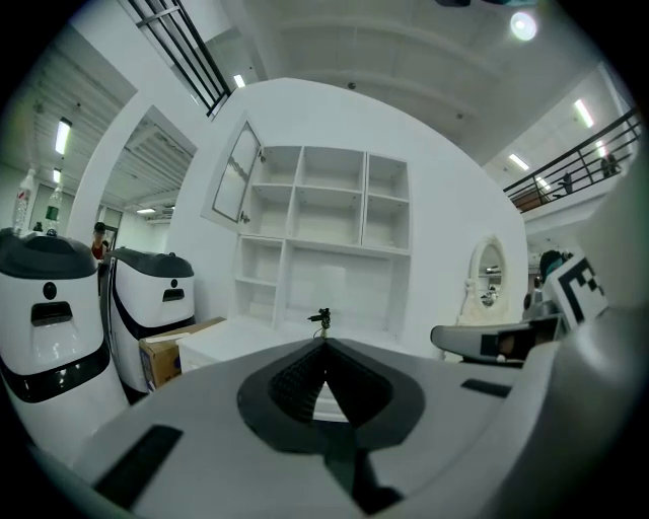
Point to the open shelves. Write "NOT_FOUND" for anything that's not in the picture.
[326, 234]
